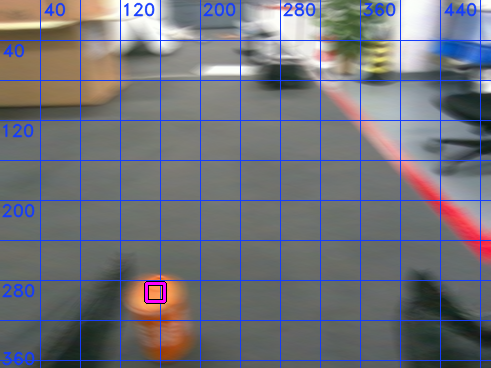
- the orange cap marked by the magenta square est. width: 4.4 cm
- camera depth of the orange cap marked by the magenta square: 32.2 cm
